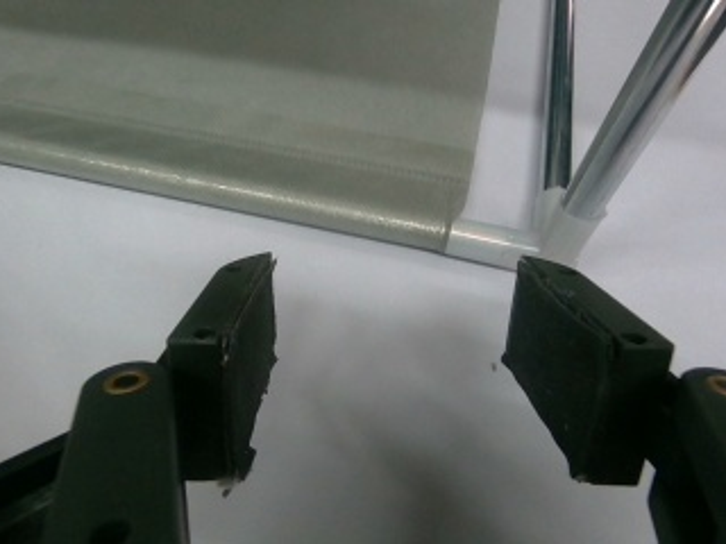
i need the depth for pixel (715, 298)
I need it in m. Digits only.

0.143

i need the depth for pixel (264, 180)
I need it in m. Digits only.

0.158

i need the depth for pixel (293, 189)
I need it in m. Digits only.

0.155

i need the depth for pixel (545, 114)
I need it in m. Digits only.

0.184

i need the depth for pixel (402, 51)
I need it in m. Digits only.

0.203

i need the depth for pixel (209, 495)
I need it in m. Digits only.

0.110

